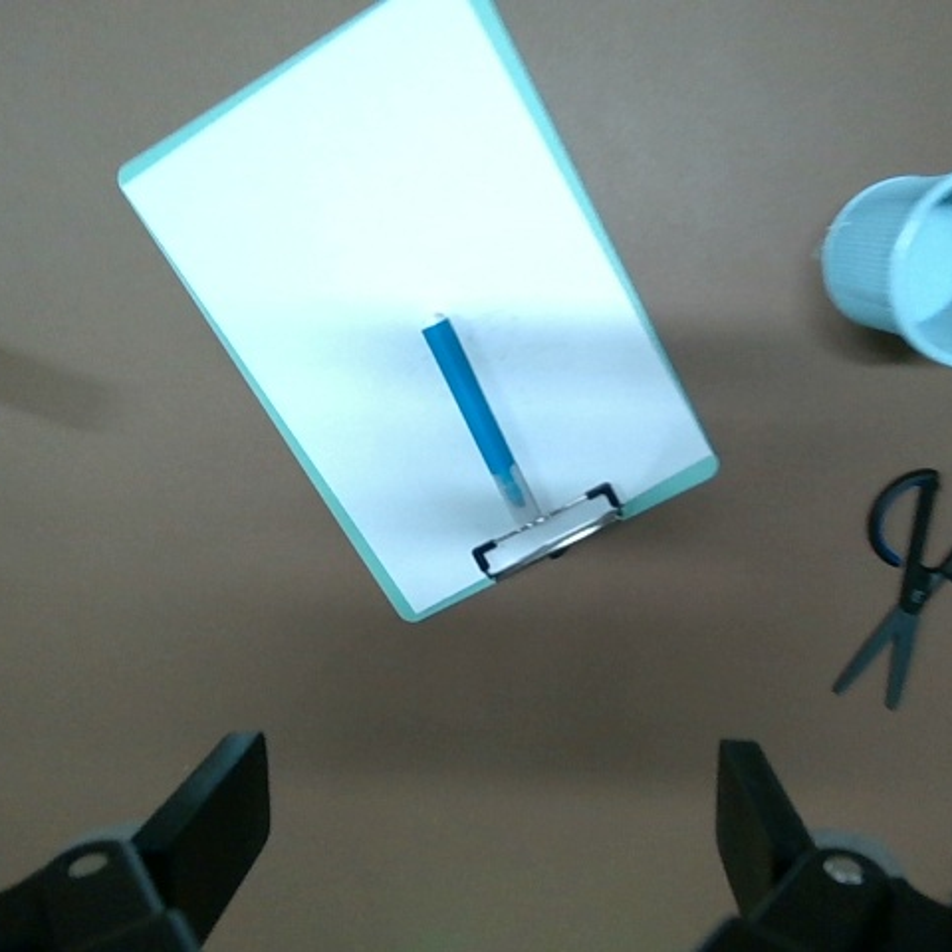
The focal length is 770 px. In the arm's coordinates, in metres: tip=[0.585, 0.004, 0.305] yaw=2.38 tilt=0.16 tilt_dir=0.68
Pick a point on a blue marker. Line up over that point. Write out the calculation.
Blue marker: pixel (441, 338)
Where the gripper would land: (536, 442)
Gap right in the image ≈ -0.052 m
Gap up in the image ≈ 0.064 m
Image right, in the arm's axes = (cos(yaw), sin(yaw)) = (cos(2.38), sin(2.38)) = (-0.724, 0.690)
Image up, in the arm's axes = (-sin(yaw), cos(yaw)) = (-0.690, -0.724)
Move = gap right × image right + gap up × image up = -0.052 × (-0.724, 0.690) + 0.064 × (-0.690, -0.724) = (-0.007, -0.082) m
Target = tip + move = (0.585, 0.004) + (-0.007, -0.082) = (0.578, -0.078) m
Length of the move = √((-0.007)² + (-0.082)²) = 0.082 m
Lined up already (within 0.02 m)? 0.082 ≥ 0.02, so no
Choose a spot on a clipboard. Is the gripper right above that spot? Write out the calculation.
Clipboard: pixel (383, 187)
Where the gripper would land: (536, 442)
Gap right in the image ≈ -0.081 m
Gap up in the image ≈ 0.144 m
Image right, in the arm's axes = (cos(yaw), sin(yaw)) = (cos(2.38), sin(2.38)) = (-0.724, 0.690)
Image up, in the arm's axes = (-sin(yaw), cos(yaw)) = (-0.690, -0.724)
Move = gap right × image right + gap up × image up = -0.081 × (-0.724, 0.690) + 0.144 × (-0.690, -0.724) = (-0.041, -0.160) m
Target = tip + move = (0.585, 0.004) + (-0.041, -0.160) = (0.544, -0.156) m
Length of the move = √((-0.041)² + (-0.160)²) = 0.165 m
Lined up (within 0.02 m)? 0.165 ≥ 0.02, so no
